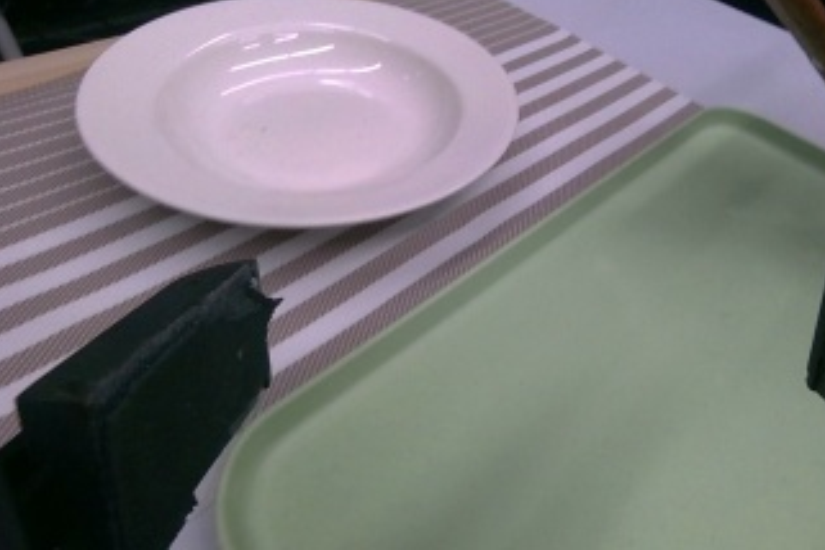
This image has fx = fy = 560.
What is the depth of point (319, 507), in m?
0.179
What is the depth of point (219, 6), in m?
0.333
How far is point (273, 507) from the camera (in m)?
0.177
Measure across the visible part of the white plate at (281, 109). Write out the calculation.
True size: about 20.3 cm
Opposite edges: (78, 111), (515, 111)
Size in the image = 515 - 78 = 437 px
